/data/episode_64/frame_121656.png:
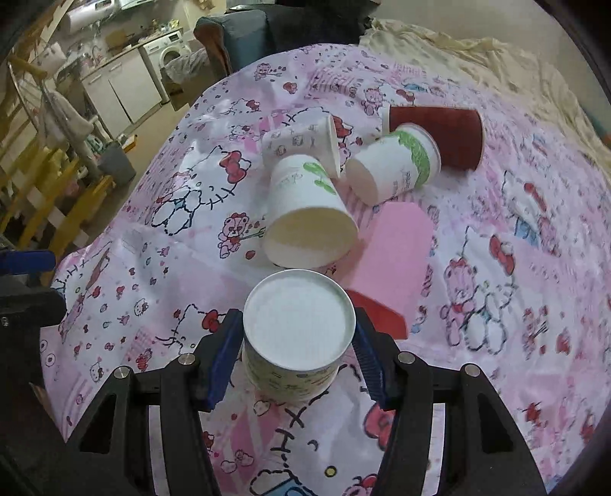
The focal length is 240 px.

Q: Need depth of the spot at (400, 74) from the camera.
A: Maybe 42.9 cm.
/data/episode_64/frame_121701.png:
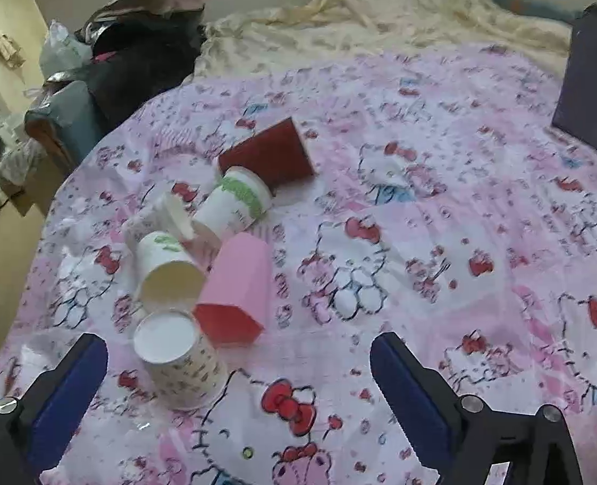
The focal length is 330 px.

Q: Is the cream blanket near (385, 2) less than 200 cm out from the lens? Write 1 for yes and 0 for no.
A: 1
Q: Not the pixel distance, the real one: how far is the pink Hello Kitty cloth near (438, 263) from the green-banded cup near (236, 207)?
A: Straight line: 23.2 cm.
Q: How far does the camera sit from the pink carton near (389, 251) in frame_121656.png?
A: Close to 14.6 cm.
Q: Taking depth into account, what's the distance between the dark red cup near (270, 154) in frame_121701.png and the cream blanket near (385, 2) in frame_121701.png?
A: About 124.1 cm apart.
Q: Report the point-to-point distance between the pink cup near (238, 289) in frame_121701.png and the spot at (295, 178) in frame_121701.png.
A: Close to 23.1 cm.
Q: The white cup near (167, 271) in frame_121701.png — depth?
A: Close to 28.9 cm.
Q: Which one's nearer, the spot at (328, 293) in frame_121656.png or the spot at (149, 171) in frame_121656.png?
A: Closer: the spot at (328, 293) in frame_121656.png
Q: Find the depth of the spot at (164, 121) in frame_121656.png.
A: Close to 161.7 cm.
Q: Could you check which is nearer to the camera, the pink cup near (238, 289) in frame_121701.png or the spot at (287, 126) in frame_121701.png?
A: The closer one is the pink cup near (238, 289) in frame_121701.png.
